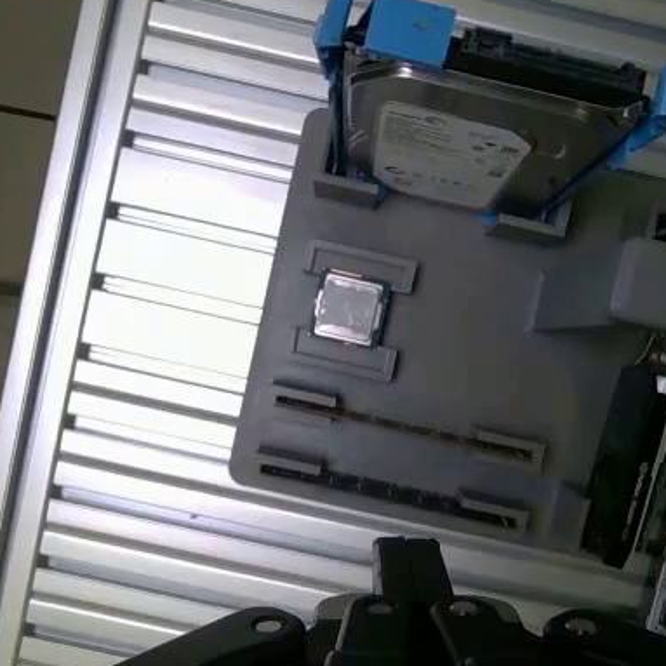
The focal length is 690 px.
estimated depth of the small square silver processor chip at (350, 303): 356 mm
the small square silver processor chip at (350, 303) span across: 36 mm
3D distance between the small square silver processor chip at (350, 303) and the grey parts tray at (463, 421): 88 mm
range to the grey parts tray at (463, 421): 370 mm
